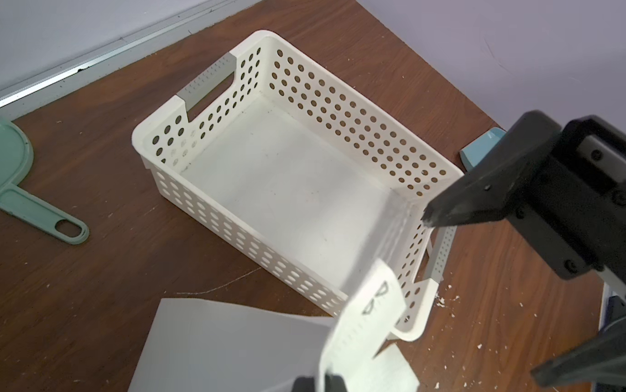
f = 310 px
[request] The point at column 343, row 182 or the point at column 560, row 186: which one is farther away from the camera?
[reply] The point at column 343, row 182
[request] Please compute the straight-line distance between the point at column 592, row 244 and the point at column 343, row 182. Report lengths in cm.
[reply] 27.2 centimeters
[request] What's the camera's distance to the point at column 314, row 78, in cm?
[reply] 37.8 centimeters
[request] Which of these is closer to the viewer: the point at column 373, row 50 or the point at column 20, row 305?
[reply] The point at column 20, row 305
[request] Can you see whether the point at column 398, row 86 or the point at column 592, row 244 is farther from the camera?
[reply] The point at column 398, row 86
